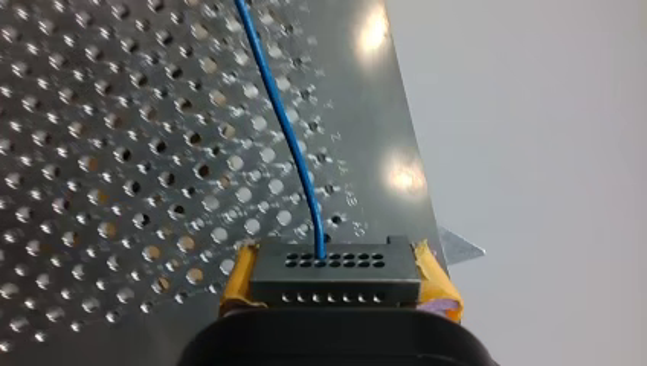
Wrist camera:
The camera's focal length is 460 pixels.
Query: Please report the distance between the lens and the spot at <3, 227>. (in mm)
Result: 259 mm
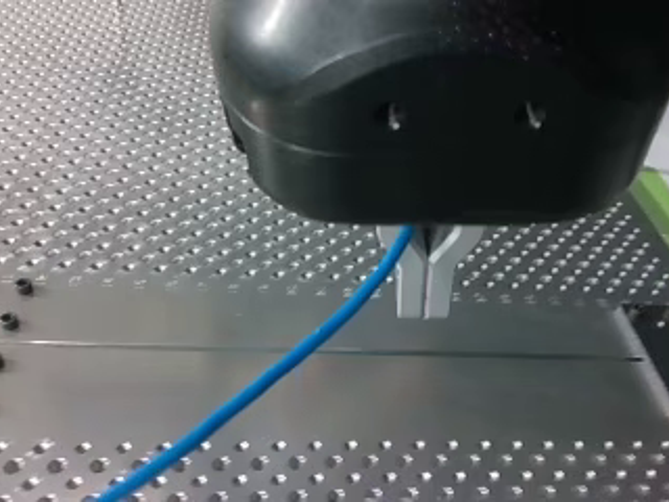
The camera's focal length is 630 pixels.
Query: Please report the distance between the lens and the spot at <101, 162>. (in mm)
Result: 530 mm
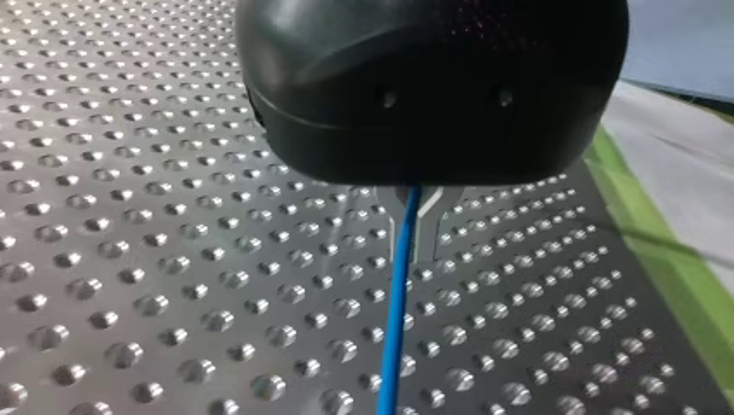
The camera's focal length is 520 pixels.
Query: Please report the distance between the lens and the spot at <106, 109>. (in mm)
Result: 244 mm
